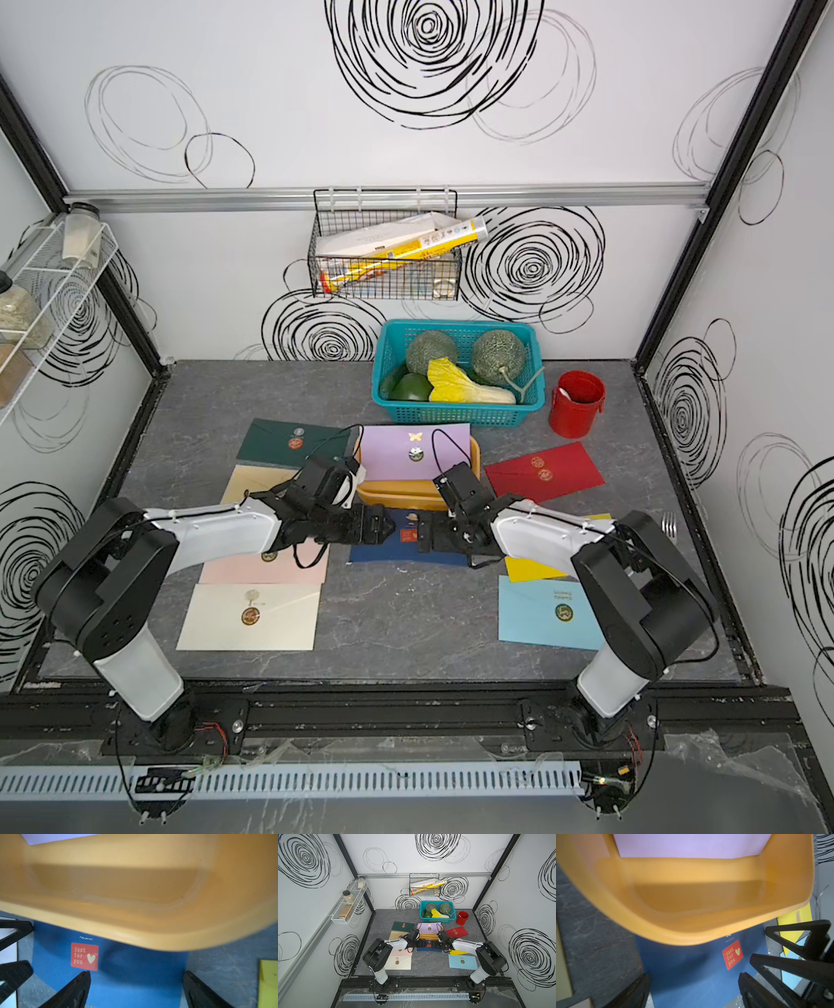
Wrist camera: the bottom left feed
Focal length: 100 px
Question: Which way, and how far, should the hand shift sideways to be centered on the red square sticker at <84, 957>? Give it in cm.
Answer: left: 6.9 cm

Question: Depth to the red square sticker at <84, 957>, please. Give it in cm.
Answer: 12.8 cm

